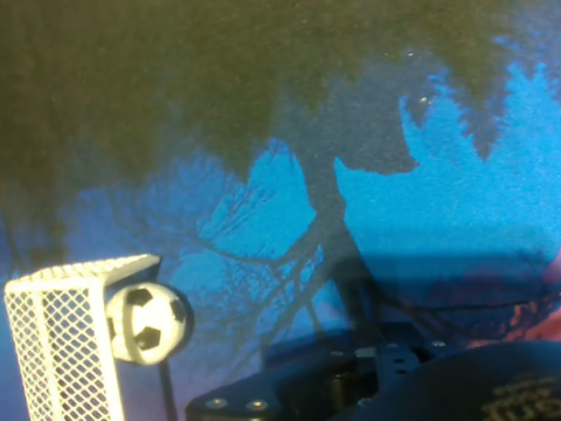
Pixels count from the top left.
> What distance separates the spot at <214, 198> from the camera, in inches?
Estimated at 9.7 in.
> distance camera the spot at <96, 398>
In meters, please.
About 0.206 m from the camera.
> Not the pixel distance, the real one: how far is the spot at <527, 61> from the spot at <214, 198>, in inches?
The distance is about 5.8 in.
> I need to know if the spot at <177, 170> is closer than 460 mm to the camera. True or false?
True
